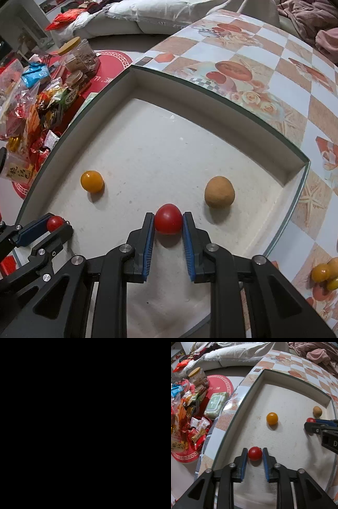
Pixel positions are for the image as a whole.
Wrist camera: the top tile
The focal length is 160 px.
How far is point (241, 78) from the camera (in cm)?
16.1
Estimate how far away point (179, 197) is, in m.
0.14
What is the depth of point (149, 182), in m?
0.14
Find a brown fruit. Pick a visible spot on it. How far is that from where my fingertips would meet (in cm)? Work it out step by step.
Where the fingertips would meet: at (168, 221), depth ≈ 12.9 cm
Brown fruit: at (219, 192), depth ≈ 10.9 cm
Forward = object depth − fingertip depth = 10.9 − 12.9 = -2.0 cm
Right of the fingertips ≈ 3.6 cm
Down from the fingertips ≈ -2.6 cm
Distance = √(forward² + right² + down²) = √((-2.0)² + 3.6² + (-2.6)²) = 4.9 cm
